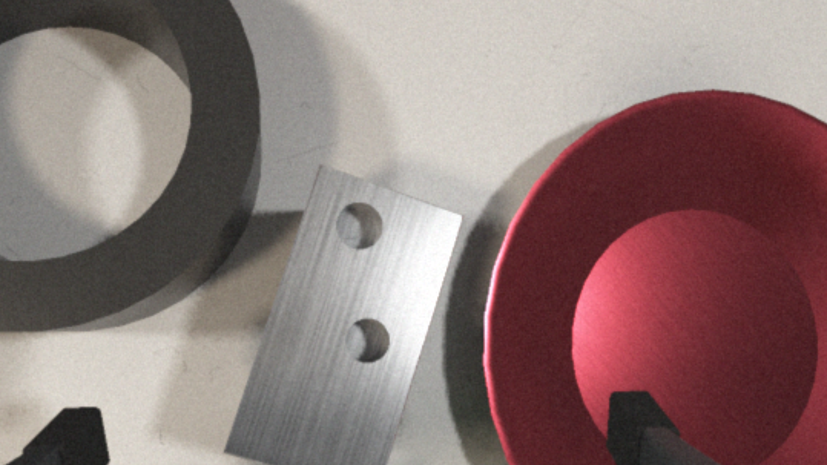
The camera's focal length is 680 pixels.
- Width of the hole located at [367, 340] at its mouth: 1.0 centimeters
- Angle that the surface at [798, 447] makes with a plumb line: 65 deg
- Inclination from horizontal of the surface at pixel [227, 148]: 0 deg
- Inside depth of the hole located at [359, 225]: 1.0 centimeters
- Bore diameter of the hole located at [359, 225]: 1.1 centimeters
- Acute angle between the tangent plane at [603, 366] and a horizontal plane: 0 deg
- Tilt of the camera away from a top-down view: 15 deg
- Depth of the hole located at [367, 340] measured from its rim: 1.1 centimeters
